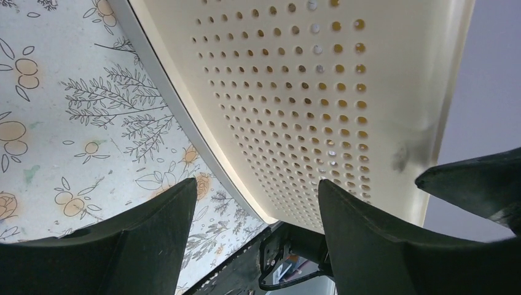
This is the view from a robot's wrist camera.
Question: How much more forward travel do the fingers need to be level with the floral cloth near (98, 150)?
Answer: 0.037 m.

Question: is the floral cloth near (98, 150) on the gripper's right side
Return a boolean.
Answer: False

